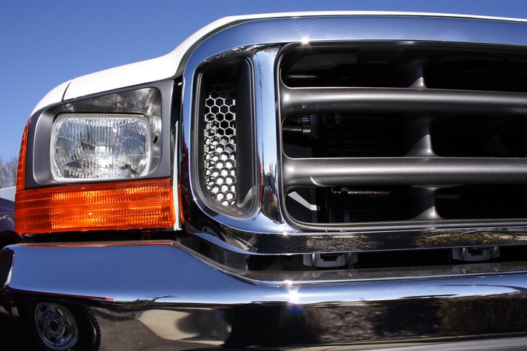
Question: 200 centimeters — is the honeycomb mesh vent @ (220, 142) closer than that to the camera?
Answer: yes

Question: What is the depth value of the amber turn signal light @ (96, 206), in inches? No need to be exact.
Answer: 51

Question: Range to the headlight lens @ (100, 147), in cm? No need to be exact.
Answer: 133

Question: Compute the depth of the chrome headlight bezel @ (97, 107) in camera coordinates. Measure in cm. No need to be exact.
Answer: 134

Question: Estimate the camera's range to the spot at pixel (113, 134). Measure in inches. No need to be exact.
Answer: 52

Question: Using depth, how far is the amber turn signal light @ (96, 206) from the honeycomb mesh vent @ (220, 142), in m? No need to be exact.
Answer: 0.27

